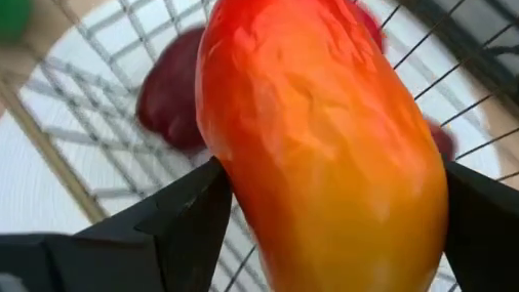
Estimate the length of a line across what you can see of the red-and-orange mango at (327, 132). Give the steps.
Actual size ≈ 5.1 cm
Edge pixels: (230, 178), (410, 95)
Size in pixels = √((410 − 230)² + (178 − 95)²) = 198 px
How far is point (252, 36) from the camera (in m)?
0.081
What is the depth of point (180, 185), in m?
0.080
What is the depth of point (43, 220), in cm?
20.8
